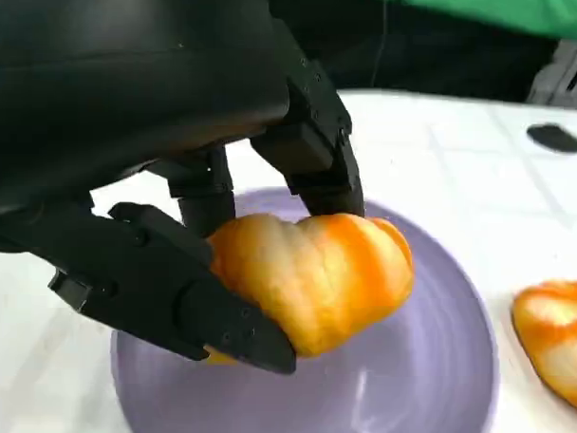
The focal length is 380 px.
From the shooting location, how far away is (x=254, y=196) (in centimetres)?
25.9

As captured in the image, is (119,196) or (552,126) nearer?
(119,196)

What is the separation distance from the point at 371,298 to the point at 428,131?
31.7 cm

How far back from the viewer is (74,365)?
7.61 inches

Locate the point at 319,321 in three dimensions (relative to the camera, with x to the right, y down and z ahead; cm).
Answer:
(1.0, 3.3, 11.6)

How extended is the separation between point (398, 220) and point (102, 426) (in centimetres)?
20.1

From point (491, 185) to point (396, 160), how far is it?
87 millimetres

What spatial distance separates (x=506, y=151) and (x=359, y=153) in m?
0.158

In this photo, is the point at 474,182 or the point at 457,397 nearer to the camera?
the point at 457,397

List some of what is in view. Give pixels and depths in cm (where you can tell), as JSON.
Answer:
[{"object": "purple plate", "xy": [432, 386], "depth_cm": 19.4}, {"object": "bread", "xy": [314, 278]}]

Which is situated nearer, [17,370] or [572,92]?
[17,370]

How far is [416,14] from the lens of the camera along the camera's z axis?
21.62 inches

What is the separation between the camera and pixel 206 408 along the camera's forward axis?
0.177 metres

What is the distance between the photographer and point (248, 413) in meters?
0.179

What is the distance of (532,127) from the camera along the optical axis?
41.7 cm

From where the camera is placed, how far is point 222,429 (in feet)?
0.563

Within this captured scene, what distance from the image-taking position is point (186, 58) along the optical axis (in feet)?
0.221

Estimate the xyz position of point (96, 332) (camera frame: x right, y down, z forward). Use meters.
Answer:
(-0.106, 0.065, 0.207)
